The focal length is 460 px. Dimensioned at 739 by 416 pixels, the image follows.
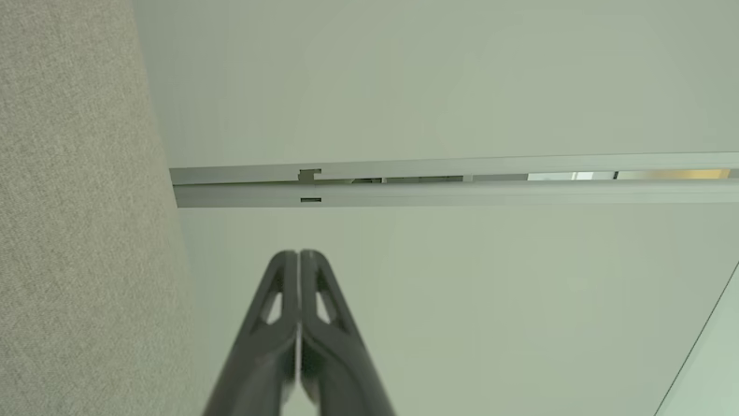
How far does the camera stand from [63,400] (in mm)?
214

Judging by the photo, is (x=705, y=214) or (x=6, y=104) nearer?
(x=6, y=104)

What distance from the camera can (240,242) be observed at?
0.772 m

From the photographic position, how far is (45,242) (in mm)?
210

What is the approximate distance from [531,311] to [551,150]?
0.301m

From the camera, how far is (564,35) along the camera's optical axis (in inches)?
26.48

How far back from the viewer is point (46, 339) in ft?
0.673

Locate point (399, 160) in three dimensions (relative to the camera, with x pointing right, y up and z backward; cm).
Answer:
(4.5, 7.4, -73.3)

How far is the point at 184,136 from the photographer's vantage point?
2.213 feet

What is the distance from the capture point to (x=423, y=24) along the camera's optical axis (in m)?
0.651

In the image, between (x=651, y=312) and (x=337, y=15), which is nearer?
(x=337, y=15)

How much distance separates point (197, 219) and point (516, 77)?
53.4 cm

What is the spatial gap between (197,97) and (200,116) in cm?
2.8

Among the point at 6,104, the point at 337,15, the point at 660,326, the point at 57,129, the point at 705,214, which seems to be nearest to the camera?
the point at 6,104

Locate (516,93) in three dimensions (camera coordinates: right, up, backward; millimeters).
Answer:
(204, 162, -703)

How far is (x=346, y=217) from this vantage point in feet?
2.539

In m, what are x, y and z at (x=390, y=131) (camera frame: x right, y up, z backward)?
(0.031, 0.116, -0.713)

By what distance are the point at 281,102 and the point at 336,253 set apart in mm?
278

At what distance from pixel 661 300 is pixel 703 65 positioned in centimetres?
39.9

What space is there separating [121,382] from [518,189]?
654 mm

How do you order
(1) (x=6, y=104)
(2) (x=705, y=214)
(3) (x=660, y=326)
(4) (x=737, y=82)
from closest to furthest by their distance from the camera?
(1) (x=6, y=104) < (4) (x=737, y=82) < (2) (x=705, y=214) < (3) (x=660, y=326)

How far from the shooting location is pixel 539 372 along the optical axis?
0.934 m

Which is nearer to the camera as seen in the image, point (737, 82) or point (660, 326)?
point (737, 82)
